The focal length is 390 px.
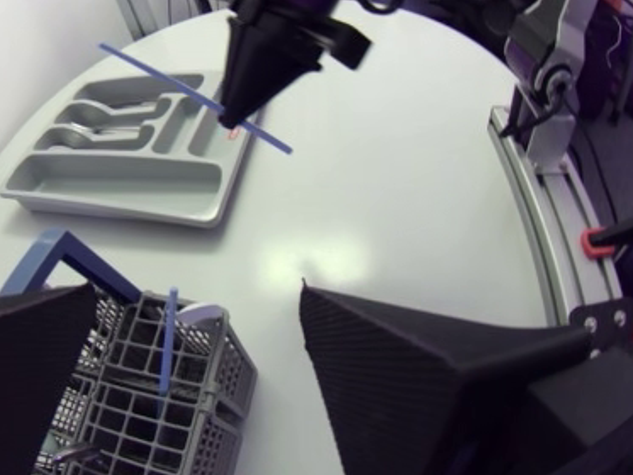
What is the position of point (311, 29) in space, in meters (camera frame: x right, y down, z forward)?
(0.002, -0.117, 0.198)

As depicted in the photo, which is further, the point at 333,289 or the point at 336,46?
the point at 333,289

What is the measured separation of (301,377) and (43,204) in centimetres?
40.8

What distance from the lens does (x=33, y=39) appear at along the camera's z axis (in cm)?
64.0

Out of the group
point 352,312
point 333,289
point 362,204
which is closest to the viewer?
point 352,312

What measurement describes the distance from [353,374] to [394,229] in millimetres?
336

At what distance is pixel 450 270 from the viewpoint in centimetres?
36.8

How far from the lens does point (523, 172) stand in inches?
14.86

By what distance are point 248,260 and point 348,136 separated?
213mm

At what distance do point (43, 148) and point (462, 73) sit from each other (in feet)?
2.27

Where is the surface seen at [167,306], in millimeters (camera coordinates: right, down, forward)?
(-93, 46, 230)

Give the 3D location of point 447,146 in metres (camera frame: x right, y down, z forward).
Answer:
(0.171, -0.108, 0.464)

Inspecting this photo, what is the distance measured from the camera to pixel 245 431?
0.960 ft

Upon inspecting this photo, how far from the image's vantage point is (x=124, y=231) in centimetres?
42.7

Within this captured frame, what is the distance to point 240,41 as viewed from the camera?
238mm

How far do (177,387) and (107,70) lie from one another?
2.544 ft

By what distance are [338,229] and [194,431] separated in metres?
0.26

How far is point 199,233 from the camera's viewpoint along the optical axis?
41.7cm

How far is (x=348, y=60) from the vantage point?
7.58 inches

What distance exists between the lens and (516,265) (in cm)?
36.2

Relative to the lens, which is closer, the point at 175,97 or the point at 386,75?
the point at 175,97

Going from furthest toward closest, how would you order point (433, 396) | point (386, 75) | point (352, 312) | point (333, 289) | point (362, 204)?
point (386, 75) → point (362, 204) → point (333, 289) → point (352, 312) → point (433, 396)

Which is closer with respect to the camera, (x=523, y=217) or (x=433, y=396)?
(x=433, y=396)
